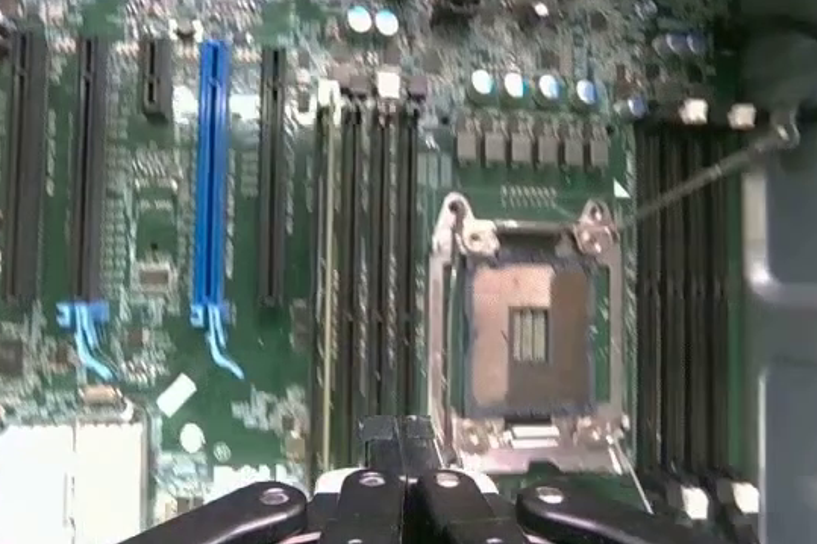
0.16 metres of clearance, enough for the silver processor socket @ [522, 338]? Reply YES or NO.
YES.

I want to know how far the silver processor socket @ [522, 338] is from the camera.
0.222 metres.

